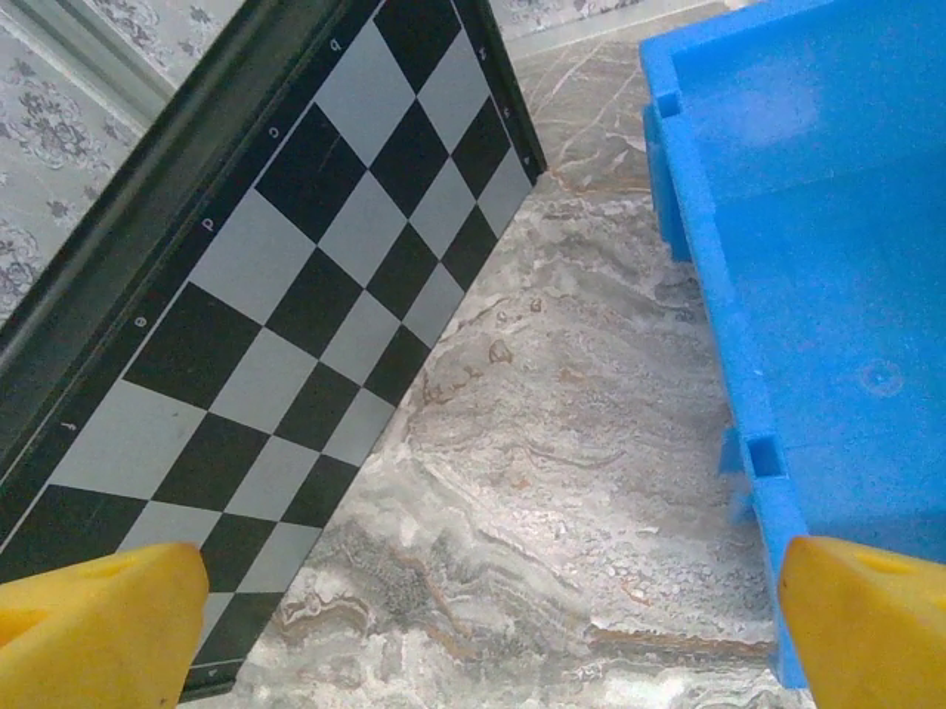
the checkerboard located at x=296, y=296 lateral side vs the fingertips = left
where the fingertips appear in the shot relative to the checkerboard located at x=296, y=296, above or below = below
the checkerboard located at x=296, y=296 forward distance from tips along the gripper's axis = 15.9 centimeters
